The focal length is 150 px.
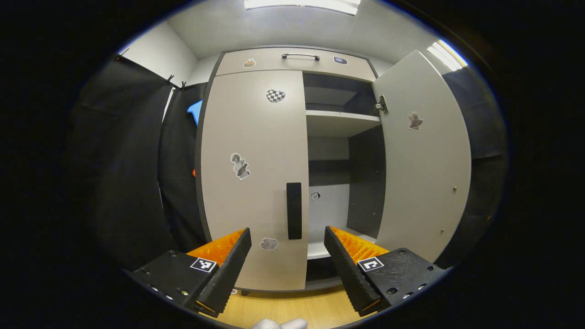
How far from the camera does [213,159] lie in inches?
10.41

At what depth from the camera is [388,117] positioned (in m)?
0.279

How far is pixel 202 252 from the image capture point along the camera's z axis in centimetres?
7.9

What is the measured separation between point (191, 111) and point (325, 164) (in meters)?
0.802

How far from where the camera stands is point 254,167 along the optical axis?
277mm

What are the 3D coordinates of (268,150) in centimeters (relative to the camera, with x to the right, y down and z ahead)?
(-4.5, -3.6, 28.0)

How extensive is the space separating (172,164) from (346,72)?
91.2cm

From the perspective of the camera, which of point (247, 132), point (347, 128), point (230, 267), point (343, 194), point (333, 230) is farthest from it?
point (343, 194)

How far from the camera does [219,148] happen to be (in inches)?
10.48

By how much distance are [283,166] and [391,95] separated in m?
0.315

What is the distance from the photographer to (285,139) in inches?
11.21

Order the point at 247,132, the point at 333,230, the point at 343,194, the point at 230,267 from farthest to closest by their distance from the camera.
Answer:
the point at 343,194
the point at 247,132
the point at 333,230
the point at 230,267

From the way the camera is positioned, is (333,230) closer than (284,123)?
Yes

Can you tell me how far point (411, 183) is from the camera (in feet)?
0.720

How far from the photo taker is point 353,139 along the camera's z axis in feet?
1.678

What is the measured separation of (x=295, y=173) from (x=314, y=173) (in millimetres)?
279

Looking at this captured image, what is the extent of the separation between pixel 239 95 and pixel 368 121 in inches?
12.70

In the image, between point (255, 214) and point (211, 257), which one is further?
point (255, 214)

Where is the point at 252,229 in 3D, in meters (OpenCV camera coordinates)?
(-0.081, 0.150, 0.277)

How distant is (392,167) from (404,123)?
122mm

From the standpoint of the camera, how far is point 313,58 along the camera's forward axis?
0.295 m

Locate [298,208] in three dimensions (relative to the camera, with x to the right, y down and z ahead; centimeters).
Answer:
(1.3, 8.9, 26.2)
